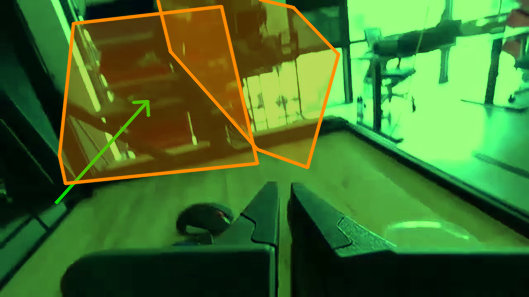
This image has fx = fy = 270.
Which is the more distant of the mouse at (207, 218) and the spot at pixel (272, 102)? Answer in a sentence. Depth comparison of the mouse at (207, 218) and the spot at pixel (272, 102): the farther is the spot at pixel (272, 102).
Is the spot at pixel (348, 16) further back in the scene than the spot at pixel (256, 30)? yes
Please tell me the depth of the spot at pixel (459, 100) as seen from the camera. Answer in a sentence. The spot at pixel (459, 100) lies at roughly 3.37 meters from the camera.
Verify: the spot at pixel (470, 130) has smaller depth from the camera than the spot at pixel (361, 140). no
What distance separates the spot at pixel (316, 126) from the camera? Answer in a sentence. The distance from the camera to the spot at pixel (316, 126) is 0.82 meters.
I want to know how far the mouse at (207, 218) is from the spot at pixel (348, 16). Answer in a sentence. The direct distance between the mouse at (207, 218) and the spot at pixel (348, 16) works out to 3.73 meters.
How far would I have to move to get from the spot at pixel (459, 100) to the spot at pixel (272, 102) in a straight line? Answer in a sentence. The distance of the spot at pixel (459, 100) from the spot at pixel (272, 102) is about 2.38 meters.
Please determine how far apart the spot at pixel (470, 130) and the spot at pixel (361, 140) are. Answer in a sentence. The distance separating the spot at pixel (470, 130) and the spot at pixel (361, 140) is roughly 2.50 meters.
